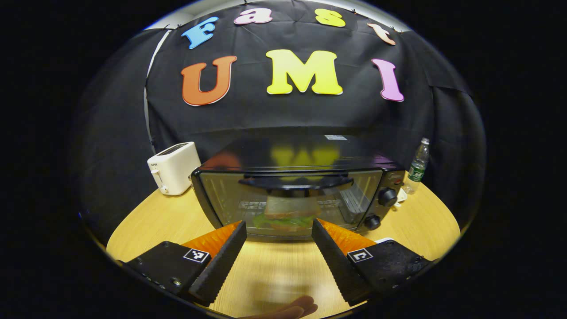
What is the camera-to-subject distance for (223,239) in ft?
0.318

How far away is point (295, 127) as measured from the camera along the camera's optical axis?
555 mm

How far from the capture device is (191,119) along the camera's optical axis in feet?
1.775

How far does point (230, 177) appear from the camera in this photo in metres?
0.170

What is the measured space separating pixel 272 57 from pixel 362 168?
0.623 metres

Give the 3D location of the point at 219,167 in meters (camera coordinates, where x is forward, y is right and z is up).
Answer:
(0.180, -0.084, -0.007)

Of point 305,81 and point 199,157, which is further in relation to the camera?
point 199,157

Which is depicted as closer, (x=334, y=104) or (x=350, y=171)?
(x=350, y=171)

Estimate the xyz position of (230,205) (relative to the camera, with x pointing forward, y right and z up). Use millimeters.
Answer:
(195, -77, -74)

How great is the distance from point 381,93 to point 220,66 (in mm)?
754

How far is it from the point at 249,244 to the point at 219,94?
24.80 inches

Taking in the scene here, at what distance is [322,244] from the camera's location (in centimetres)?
10.5

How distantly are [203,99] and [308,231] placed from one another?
0.679m

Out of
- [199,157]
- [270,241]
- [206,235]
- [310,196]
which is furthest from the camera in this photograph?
[199,157]

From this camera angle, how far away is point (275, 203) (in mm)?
186

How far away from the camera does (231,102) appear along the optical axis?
52.6cm

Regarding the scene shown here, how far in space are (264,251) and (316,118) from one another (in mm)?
540

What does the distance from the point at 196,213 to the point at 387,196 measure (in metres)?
0.424

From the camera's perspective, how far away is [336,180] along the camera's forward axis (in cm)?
15.3

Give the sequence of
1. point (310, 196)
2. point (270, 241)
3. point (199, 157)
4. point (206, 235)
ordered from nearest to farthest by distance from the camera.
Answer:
point (206, 235) → point (310, 196) → point (270, 241) → point (199, 157)

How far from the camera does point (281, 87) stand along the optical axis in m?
0.503

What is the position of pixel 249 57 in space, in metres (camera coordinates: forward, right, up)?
(0.452, -0.142, 0.534)

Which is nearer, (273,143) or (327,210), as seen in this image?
(327,210)
